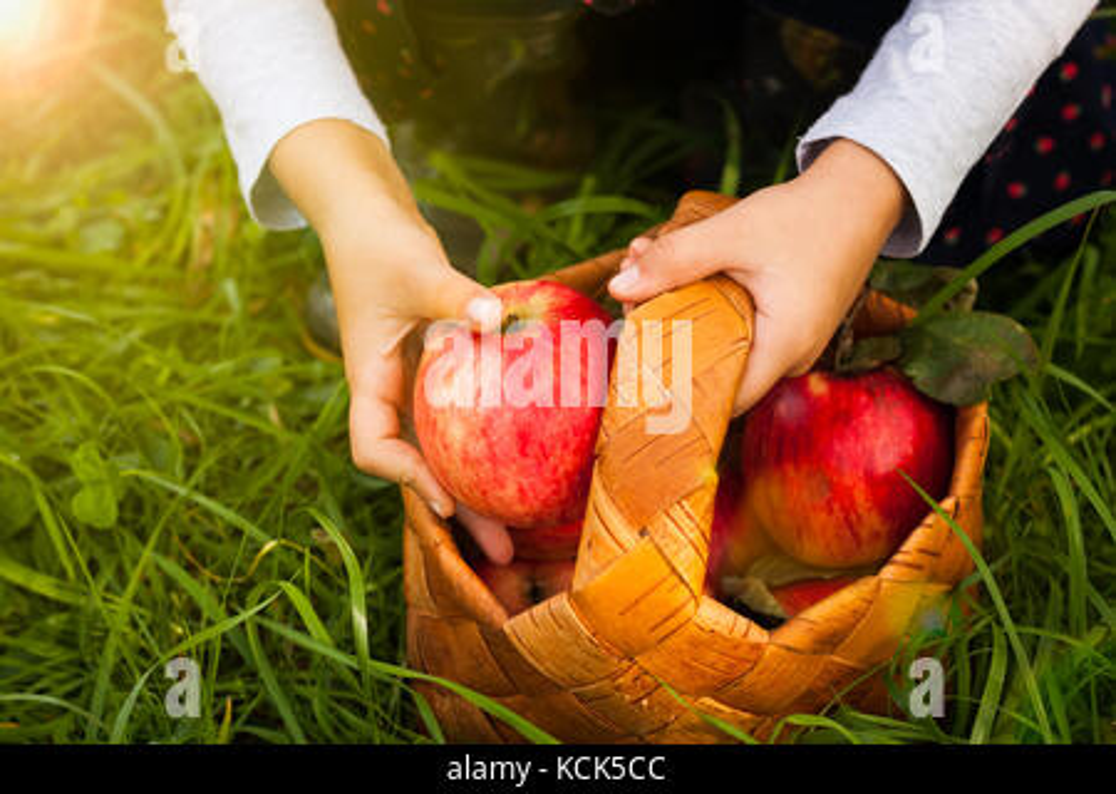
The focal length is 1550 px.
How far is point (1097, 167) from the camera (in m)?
0.65
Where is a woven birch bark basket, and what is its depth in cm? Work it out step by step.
Pixel: (658, 571)
Opposite edges: (425, 695), (985, 413)
Size in the image = sqrt((985 - 425)**2 + (695 - 413)**2) = 627 px
True size ~ 19.5 cm
Depth = focal length * true size / size in the image = 1550 * 19.5 / 627 = 48.2 cm
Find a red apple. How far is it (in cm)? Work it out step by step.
Pixel: (517, 405)
Opposite edges: (489, 517), (551, 281)
Size in the image = sqrt((551 - 489)**2 + (517 - 281)**2) = 244 px
True size ~ 7.9 cm
Depth = focal length * true size / size in the image = 1550 * 7.9 / 244 = 50.2 cm
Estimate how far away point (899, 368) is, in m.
0.55
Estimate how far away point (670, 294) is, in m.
0.49
